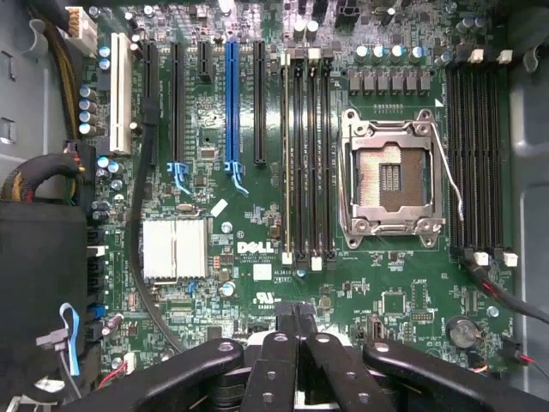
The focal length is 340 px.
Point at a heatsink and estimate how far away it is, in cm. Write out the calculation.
Location: (174, 244)
Endpoints: (143, 250), (206, 250)
Apparent span = 206 - 143 = 63 px
Actual span ≈ 4.5 cm
Depth = focal length * actual span / apparent span = 340 * 4.5 / 63 = 24.3 cm
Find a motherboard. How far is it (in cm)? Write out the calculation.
Location: (328, 167)
Endpoints: (96, 186), (509, 186)
Apparent span = 509 - 96 = 413 px
Actual span ≈ 30.8 cm
Depth = focal length * actual span / apparent span = 340 * 30.8 / 413 = 25.4 cm
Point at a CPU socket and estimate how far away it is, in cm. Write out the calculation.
Location: (389, 171)
Endpoints: (390, 121), (391, 235)
Apparent span = sqrt((391 - 390)^2 + (235 - 121)^2) = 114 px
Actual span ≈ 8.3 cm
Depth = focal length * actual span / apparent span = 340 * 8.3 / 114 = 24.8 cm
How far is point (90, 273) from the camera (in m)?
0.24
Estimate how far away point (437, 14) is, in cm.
25.4
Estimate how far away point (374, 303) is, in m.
0.25
